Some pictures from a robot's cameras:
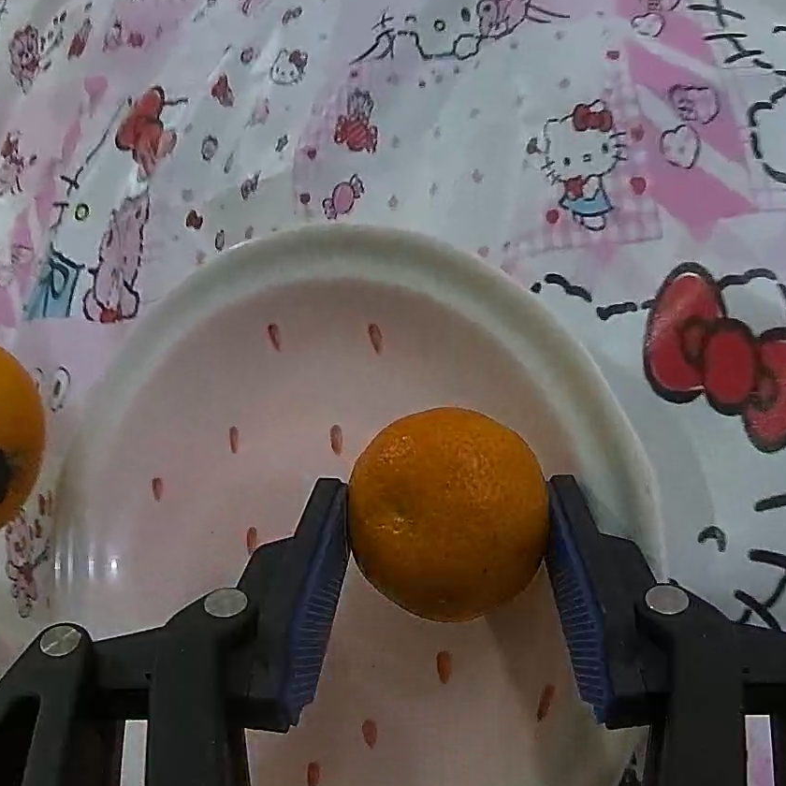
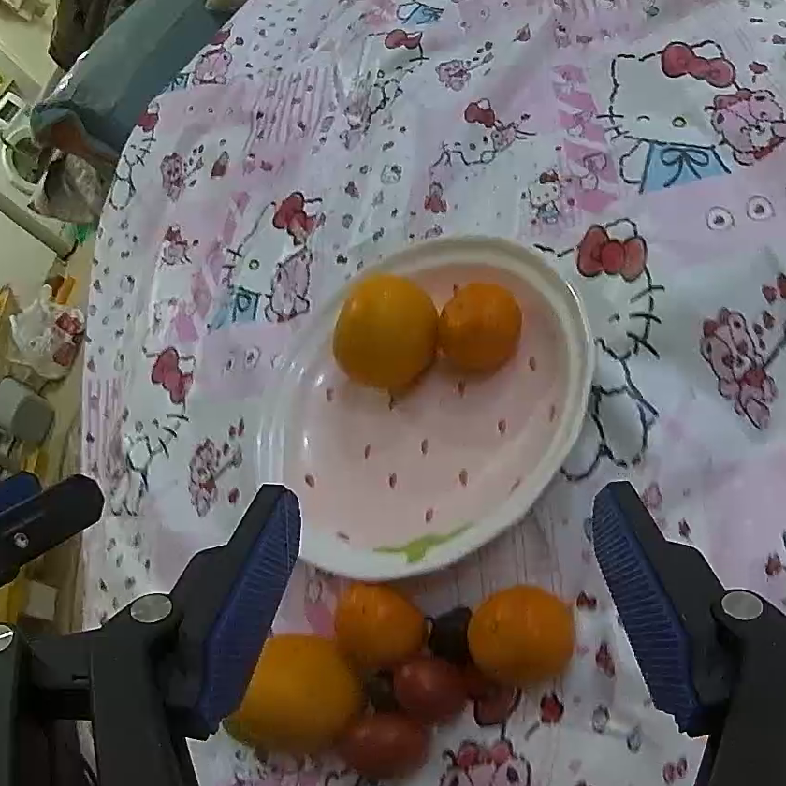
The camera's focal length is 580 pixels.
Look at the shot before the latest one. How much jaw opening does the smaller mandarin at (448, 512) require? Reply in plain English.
Roughly 0.038 meters.
